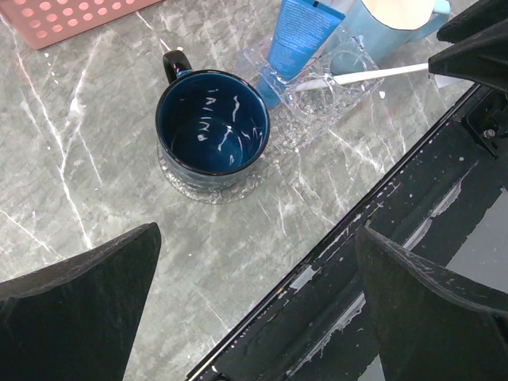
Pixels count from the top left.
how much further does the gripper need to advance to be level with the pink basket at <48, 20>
23 cm
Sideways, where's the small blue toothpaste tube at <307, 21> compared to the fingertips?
right 3 cm
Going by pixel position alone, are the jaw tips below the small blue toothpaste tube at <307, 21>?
yes
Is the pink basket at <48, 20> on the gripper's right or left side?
left
